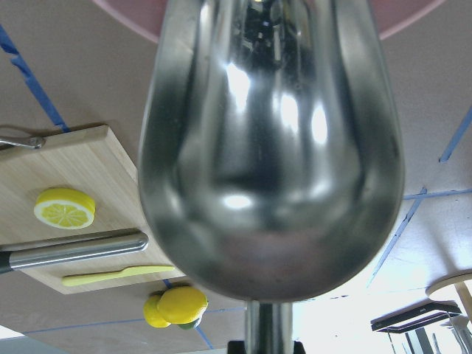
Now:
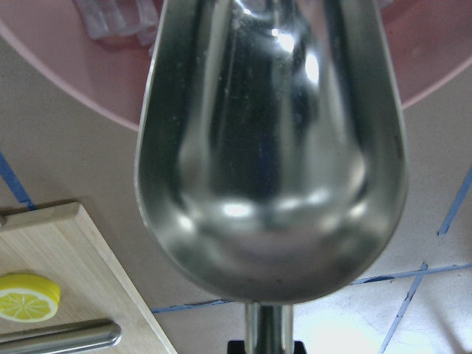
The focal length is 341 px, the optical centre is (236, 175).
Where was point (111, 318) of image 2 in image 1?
[139, 228]
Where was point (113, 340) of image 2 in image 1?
[142, 246]
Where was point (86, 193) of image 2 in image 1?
[113, 117]
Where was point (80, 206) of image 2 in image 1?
[109, 129]
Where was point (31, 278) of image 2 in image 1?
[70, 192]
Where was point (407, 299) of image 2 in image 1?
[405, 220]
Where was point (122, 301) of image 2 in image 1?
hidden
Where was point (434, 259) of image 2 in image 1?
[433, 185]
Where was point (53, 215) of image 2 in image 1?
[85, 137]
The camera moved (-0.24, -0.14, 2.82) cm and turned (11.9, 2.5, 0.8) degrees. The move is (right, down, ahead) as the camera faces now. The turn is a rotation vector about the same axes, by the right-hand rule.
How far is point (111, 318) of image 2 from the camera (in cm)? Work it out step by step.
Match in image 1: (139, 228)
Lens distortion: small
Without the rotation = (139, 228) rotated by (-11.9, -2.5, -0.8) degrees = (118, 307)
Parallax in y = 307 - 318 = -11 px
Pixels from centre = 307 - 175 = 132 px
Depth = (focal length * move down - pixels from centre * move ahead) / parallax = (341 * (-0.14) - 132 * 2.82) / (-11) = (-47.74 - 372.24) / (-11) = -419.98 / (-11) = 38.2 cm
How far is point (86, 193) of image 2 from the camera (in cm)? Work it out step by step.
Match in image 1: (113, 117)
Lens distortion: small
Without the rotation = (113, 117) rotated by (-11.9, -2.5, -0.8) degrees = (97, 190)
Parallax in x = 97 - 86 = 11 px
Pixels from centre = 97 - 236 = -139 px
Depth = (focal length * move right - pixels from centre * move ahead) / parallax = (341 * (-0.24) - (-139) * 2.82) / 11 = (-81.84 - (-391.98)) / 11 = 310.14 / 11 = 28.2 cm
